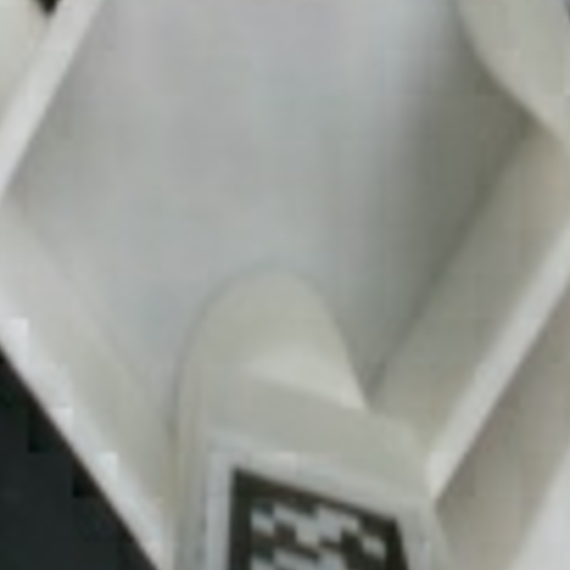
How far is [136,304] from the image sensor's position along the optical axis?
15.7 centimetres

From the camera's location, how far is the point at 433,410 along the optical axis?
15.1 centimetres

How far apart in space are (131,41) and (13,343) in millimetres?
38

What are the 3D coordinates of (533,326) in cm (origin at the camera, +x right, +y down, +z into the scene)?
(4.0, 0.4, 14.5)

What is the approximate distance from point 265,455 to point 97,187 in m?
0.057

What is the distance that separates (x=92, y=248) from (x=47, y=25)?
27 millimetres

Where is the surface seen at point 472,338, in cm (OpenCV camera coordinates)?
(3.2, 0.5, 15.0)

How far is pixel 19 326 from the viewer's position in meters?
0.128

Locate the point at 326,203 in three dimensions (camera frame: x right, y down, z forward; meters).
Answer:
(0.008, -0.008, 0.159)

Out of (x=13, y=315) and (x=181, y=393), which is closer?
(x=13, y=315)

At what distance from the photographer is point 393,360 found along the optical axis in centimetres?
16.5

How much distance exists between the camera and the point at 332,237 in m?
0.161

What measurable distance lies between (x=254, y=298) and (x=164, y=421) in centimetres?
2.0

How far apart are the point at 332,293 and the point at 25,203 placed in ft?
0.182

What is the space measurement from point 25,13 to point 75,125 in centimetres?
1.9

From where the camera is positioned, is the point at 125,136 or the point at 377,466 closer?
the point at 377,466

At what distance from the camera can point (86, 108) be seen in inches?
5.94

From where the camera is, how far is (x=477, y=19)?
152 millimetres

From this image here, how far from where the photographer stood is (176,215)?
0.511 ft

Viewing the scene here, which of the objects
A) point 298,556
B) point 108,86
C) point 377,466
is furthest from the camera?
point 108,86

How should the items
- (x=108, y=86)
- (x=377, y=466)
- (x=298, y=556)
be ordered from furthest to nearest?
1. (x=108, y=86)
2. (x=377, y=466)
3. (x=298, y=556)

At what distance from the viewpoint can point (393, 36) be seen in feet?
0.513

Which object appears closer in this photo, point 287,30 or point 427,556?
point 427,556
